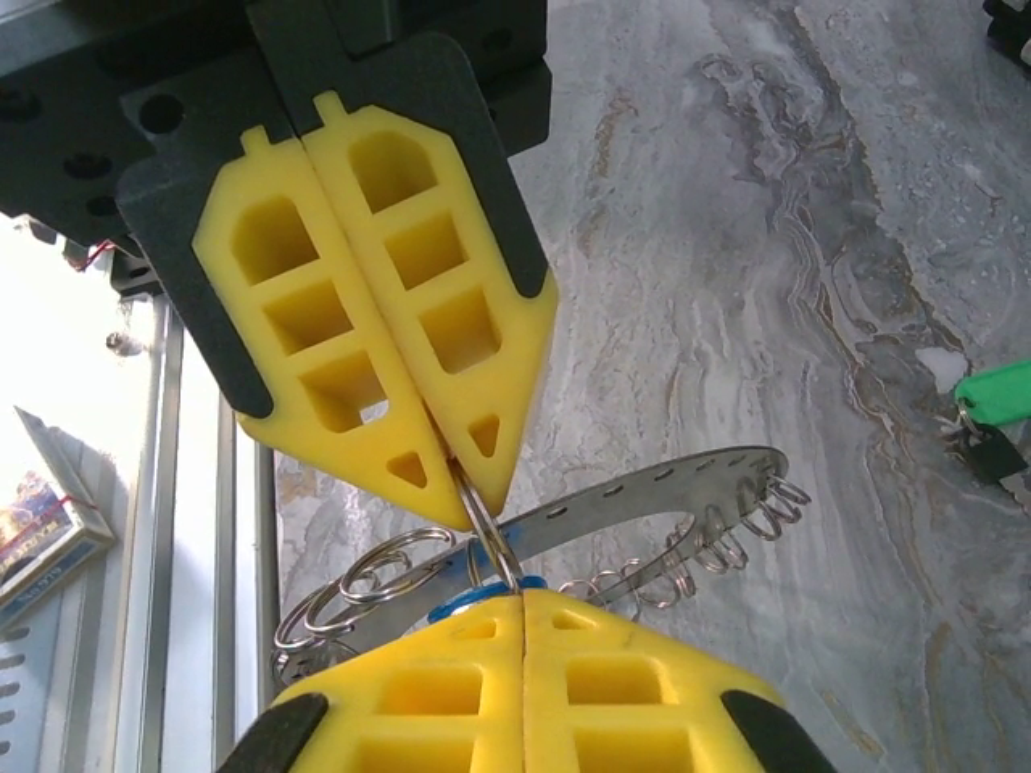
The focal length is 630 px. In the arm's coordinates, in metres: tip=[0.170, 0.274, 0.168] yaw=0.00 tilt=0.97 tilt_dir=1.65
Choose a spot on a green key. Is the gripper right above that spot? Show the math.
Green key: at (996, 395)
Where the gripper would land: (573, 695)
Error right in the picture ≈ 0.175 m
Error up in the picture ≈ 0.102 m
Picture right, in the arm's axes = (cos(yaw), sin(yaw)) = (cos(0.00), sin(0.00)) = (1.000, 0.000)
Picture up, in the arm's axes = (-sin(yaw), cos(yaw)) = (0.000, 1.000)
Move = error right * picture right + error up * picture up = 0.175 * (1.000, 0.000) + 0.102 * (0.000, 1.000) = (0.175, 0.102) m
Goal = tip + move = (0.170, 0.274) + (0.175, 0.102) = (0.345, 0.376) m
Distance to move = sqrt(0.175^2 + 0.102^2) = 0.203 m
Lined up (within 0.02 m)? 0.203 >= 0.02, so no
